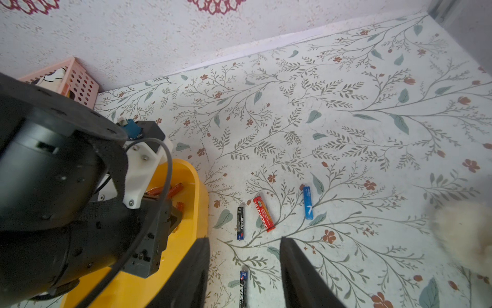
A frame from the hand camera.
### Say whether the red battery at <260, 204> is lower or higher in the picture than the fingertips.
higher

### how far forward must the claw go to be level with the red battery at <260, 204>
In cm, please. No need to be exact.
13

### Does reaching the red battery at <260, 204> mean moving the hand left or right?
right

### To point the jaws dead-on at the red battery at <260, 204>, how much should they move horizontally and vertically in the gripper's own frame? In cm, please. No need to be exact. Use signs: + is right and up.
(2, -9)

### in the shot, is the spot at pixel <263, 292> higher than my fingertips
no

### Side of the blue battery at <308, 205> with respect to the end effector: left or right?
right

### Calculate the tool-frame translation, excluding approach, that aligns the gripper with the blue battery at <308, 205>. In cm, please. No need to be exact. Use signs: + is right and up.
(9, -8)

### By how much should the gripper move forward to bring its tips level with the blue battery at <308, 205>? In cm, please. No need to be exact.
12

